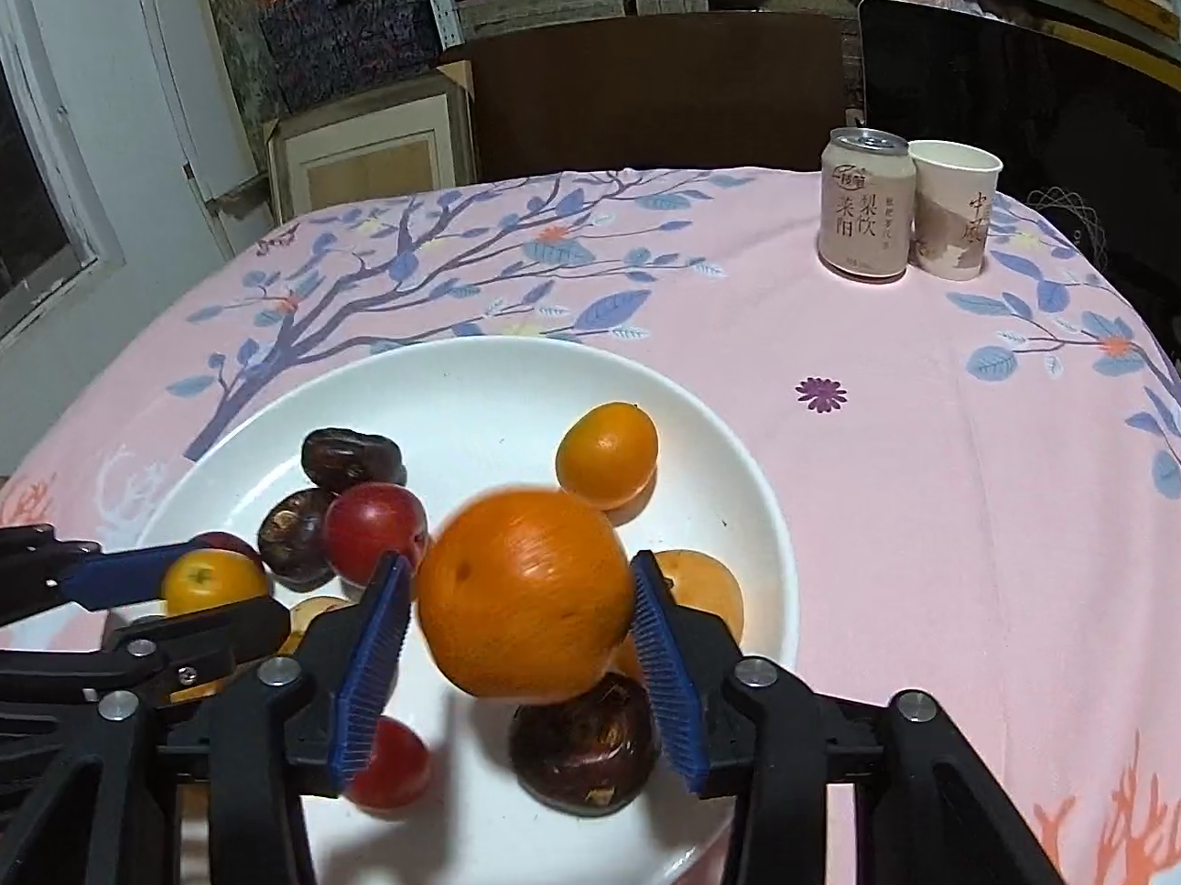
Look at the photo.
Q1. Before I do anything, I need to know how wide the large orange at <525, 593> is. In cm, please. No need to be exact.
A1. 4

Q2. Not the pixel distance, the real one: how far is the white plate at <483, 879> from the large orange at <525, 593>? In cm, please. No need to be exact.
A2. 10

